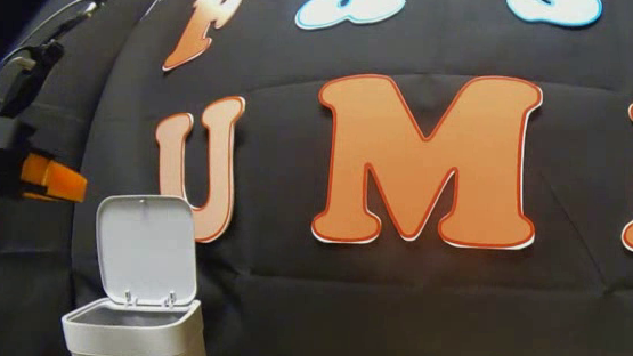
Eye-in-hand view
Of point x=565, y=317 and point x=282, y=325, which sits deeper in the scene? point x=282, y=325
how far away is point x=275, y=298 from the camera in this shot
Measure in mm. approximately 662 millimetres
Along the viewing direction, how far away is point x=291, y=184 in mm? approximately 669 millimetres
What is the depth value of point x=600, y=35 in mm? approximately 497 millimetres
How far away does point x=602, y=354 sit from the point where this was shot in mm? approximately 421 millimetres
Please report the distance between the lens and point x=346, y=89. Measure in mm. approximately 652 millimetres
